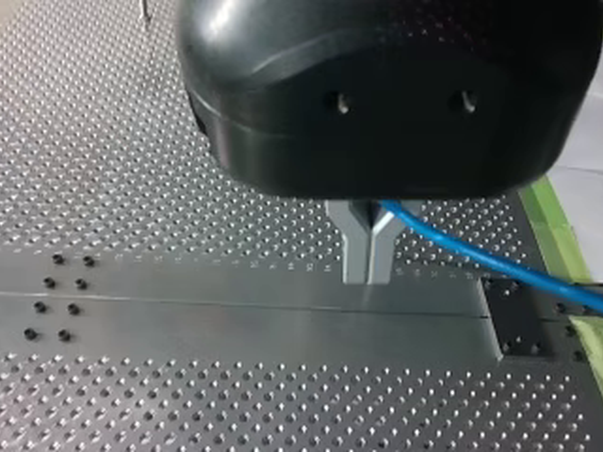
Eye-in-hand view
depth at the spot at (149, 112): 783 millimetres.
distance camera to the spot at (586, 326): 591 millimetres.
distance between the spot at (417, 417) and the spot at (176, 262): 288 millimetres.
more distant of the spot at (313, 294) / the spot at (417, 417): The spot at (313, 294).
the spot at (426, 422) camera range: 505 millimetres.
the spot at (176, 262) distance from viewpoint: 606 millimetres.
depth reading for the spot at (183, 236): 634 millimetres.
